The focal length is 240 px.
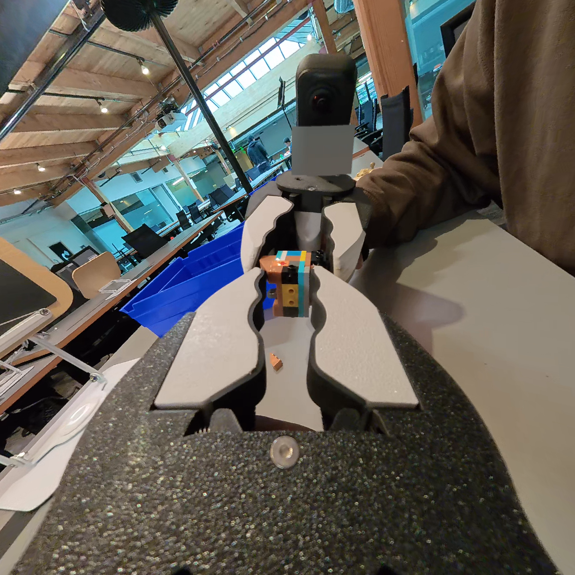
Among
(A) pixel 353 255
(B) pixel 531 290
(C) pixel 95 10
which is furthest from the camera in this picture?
(C) pixel 95 10

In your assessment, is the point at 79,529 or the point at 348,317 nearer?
the point at 79,529

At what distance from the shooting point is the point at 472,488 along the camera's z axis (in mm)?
48

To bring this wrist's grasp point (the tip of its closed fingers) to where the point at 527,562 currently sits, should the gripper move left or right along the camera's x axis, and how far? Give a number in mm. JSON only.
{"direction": "right", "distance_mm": 40}

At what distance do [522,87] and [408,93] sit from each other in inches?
30.70

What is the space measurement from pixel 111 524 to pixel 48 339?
7.113 ft

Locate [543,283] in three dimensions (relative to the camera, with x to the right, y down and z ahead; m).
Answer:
(0.224, -0.004, 0.212)

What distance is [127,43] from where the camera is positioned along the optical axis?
376.0 centimetres

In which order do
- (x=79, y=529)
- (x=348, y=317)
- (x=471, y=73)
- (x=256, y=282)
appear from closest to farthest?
(x=79, y=529)
(x=348, y=317)
(x=256, y=282)
(x=471, y=73)

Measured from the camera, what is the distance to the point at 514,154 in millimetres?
219

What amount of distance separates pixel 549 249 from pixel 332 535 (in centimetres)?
31.2

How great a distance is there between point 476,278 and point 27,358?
7.173 feet

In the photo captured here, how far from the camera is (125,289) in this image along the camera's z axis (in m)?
1.715

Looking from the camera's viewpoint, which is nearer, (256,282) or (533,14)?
(256,282)

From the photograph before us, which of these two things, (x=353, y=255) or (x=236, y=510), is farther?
(x=353, y=255)

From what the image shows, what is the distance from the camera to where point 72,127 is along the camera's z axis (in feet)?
14.684

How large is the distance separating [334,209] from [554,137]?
0.566ft

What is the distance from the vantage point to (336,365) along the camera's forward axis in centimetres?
7.3

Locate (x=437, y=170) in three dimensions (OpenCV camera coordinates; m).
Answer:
(0.197, -0.155, 0.318)

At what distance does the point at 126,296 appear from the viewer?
78.67 inches

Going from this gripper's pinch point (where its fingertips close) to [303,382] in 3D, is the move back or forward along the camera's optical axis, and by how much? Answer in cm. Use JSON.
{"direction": "forward", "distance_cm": 10.2}

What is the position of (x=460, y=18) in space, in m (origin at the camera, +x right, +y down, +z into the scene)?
(0.433, -0.673, 0.604)

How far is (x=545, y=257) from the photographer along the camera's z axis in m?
0.234

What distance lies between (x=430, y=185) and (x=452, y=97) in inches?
3.68

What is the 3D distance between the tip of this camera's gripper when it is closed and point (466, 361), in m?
0.162

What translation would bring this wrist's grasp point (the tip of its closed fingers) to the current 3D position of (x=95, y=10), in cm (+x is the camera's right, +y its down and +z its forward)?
(-209.0, -301.3, 248.9)

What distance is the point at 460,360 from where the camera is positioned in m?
0.192
